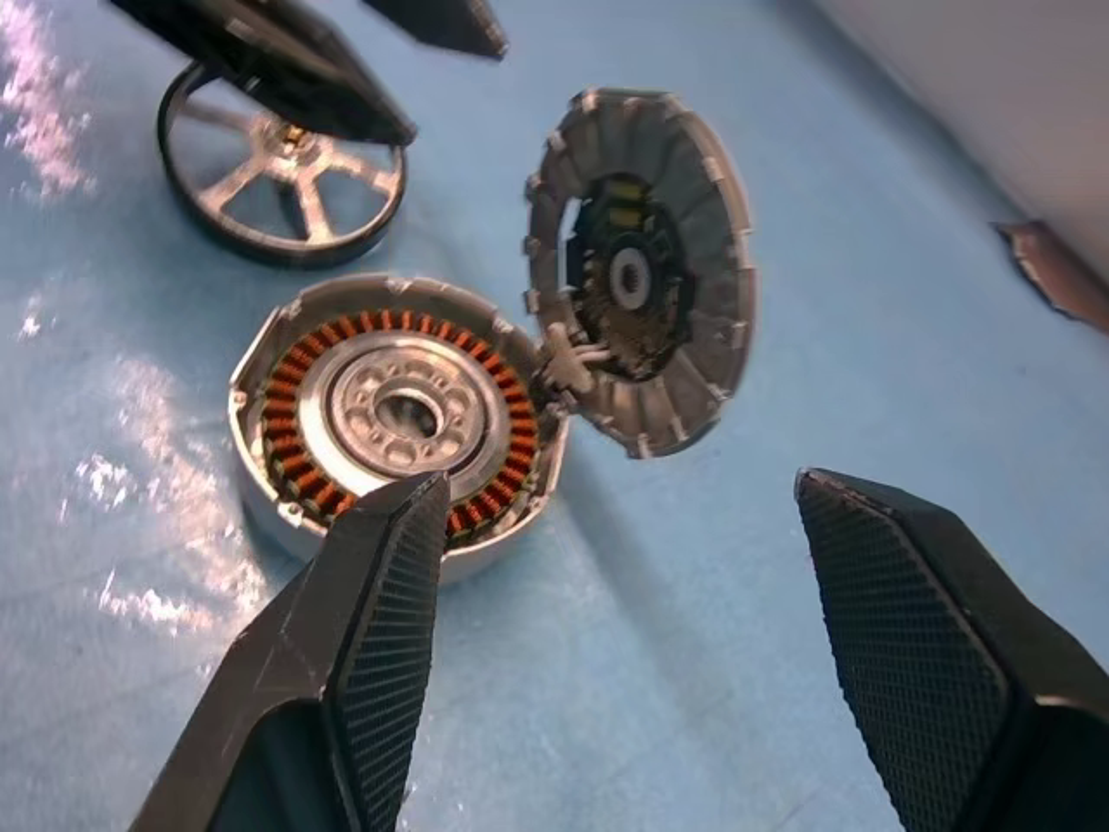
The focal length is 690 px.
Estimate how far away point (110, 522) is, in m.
0.18
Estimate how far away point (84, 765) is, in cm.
15.5
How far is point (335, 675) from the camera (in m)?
0.06
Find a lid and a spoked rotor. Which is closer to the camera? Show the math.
Lid: at (642, 299), depth: about 18.2 cm
Spoked rotor: at (298, 224), depth: about 26.5 cm
Depths: 18.2 < 26.5
Closer: lid
